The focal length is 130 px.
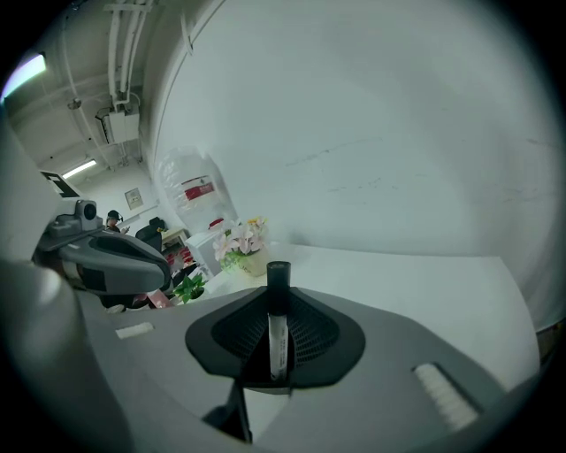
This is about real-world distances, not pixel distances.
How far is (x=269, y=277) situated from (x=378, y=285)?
11.45 inches

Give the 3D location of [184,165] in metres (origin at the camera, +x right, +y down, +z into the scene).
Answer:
(-0.504, -0.297, 0.567)

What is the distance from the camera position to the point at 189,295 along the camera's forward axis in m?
0.276

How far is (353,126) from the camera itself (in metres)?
0.269

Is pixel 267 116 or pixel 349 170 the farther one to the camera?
pixel 267 116

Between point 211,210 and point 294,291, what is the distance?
73.0cm

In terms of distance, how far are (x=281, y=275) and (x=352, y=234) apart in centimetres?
37.5

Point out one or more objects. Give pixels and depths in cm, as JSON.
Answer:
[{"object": "marker", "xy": [278, 329], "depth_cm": 9.9}]

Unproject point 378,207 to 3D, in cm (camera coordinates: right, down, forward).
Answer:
(26.6, -4.4, 31.9)

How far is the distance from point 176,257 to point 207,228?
1252mm

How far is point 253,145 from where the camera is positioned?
0.474 m

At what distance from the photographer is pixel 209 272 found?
0.653 m

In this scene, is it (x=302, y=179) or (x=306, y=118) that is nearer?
(x=306, y=118)

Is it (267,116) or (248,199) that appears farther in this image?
(248,199)

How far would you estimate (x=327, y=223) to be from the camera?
439 mm

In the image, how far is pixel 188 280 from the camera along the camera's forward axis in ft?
0.989

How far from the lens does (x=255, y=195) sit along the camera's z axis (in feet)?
1.932

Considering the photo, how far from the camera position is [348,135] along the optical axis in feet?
0.944
